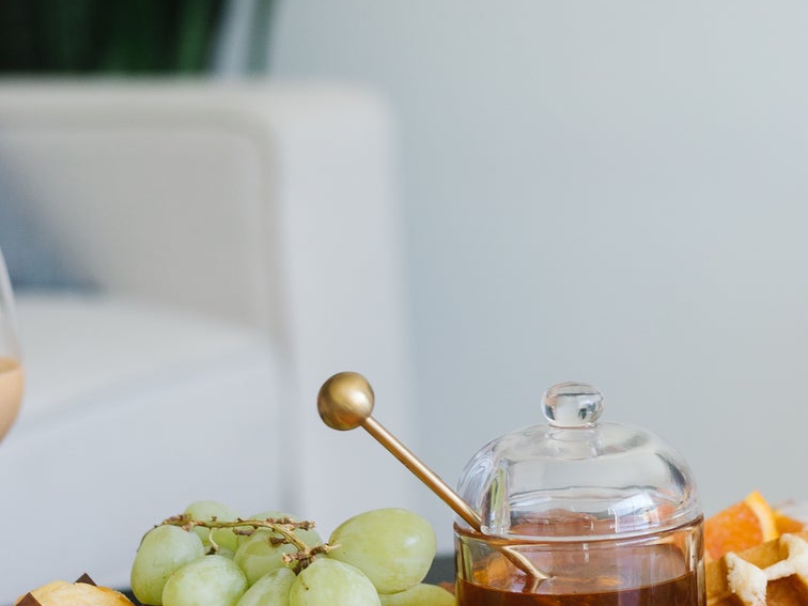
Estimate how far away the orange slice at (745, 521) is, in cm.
97.3
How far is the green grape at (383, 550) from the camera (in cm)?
90.8
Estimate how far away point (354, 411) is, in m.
0.763
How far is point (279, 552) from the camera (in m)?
0.896
